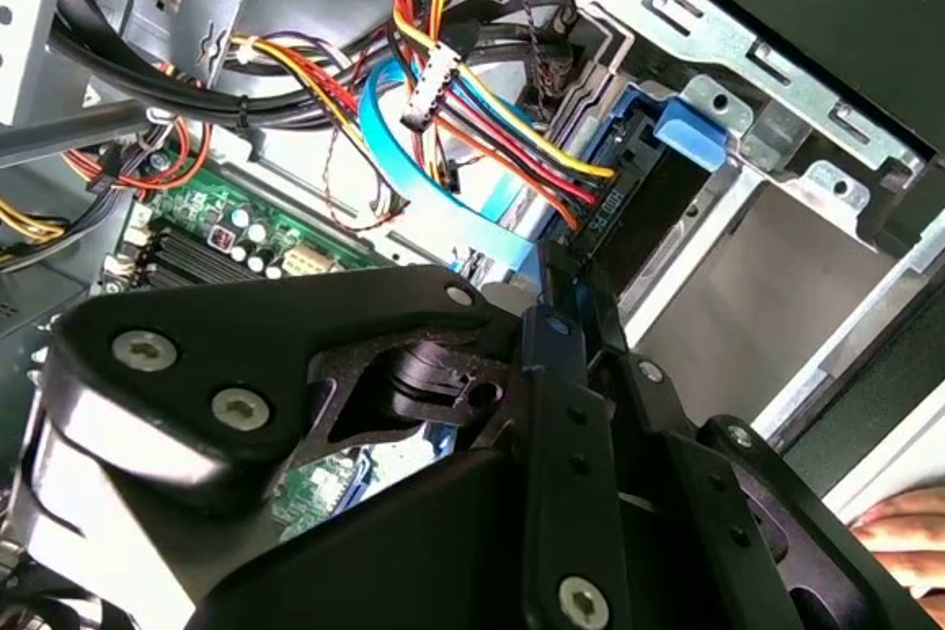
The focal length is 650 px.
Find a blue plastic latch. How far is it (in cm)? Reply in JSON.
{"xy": [687, 133], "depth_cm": 14.2}
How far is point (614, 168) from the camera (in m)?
0.15
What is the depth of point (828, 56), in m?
0.13
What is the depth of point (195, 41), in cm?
23.1
